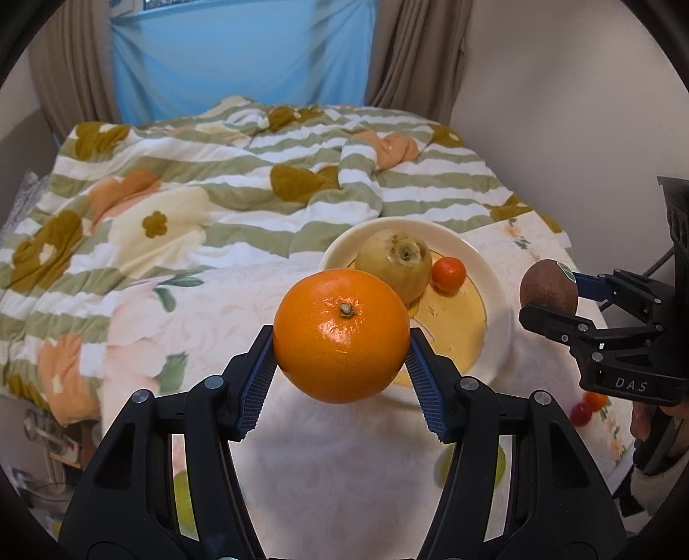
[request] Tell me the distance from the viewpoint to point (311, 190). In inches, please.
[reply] 24.0 inches
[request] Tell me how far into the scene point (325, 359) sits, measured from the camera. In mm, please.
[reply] 84 millimeters
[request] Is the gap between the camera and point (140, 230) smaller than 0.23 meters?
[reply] no
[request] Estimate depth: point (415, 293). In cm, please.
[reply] 23.2 centimeters
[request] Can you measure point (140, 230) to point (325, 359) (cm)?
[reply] 61.1 centimeters
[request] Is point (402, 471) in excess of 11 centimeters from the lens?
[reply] yes
